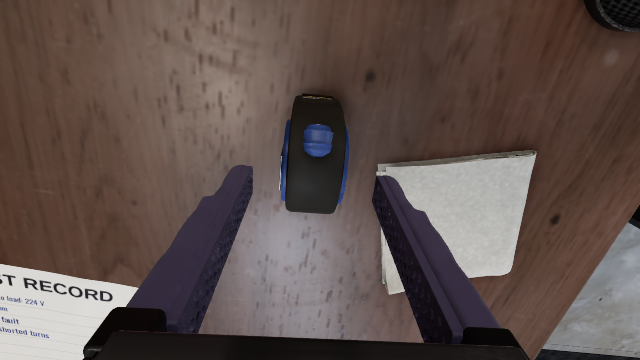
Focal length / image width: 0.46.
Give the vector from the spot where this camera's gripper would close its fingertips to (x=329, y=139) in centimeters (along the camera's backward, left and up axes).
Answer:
(0.5, -0.8, 2.4)

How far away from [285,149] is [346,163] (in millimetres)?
36

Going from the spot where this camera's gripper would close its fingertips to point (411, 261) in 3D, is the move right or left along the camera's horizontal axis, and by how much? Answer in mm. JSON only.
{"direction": "right", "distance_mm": 35}

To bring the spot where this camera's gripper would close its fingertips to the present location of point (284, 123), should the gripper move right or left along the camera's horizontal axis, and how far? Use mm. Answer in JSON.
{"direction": "left", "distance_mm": 23}

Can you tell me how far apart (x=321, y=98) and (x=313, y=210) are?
7.5 centimetres

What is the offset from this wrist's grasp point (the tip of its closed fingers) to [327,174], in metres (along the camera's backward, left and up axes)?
(0.001, -0.007, 0.005)

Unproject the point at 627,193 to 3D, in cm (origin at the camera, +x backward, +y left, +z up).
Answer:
(-25.4, -25.8, -1.1)

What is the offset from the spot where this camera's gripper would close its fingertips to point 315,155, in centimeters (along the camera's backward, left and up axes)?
(0.7, -0.1, 1.5)

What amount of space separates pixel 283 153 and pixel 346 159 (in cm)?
3.6

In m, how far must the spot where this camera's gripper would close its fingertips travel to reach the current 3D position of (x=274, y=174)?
0.079

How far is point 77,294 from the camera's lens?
11.22 inches

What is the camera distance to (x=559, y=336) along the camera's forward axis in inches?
55.47

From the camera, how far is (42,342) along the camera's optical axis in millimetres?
312

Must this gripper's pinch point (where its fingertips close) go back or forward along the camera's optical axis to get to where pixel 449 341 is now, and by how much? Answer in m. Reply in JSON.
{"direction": "back", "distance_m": 0.091}

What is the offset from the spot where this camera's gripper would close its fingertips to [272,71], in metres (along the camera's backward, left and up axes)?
(-0.039, 0.029, 0.077)

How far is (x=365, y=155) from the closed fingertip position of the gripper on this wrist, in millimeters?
80

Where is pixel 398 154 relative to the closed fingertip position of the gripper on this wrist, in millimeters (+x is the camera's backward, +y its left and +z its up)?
(-67, -64, 22)

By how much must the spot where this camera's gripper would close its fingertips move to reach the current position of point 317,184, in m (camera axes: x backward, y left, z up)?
(-0.002, -0.002, 0.000)

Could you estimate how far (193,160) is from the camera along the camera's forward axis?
23.3cm

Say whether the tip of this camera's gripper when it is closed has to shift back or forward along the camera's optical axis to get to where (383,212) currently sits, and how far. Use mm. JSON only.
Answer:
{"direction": "back", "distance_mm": 23}
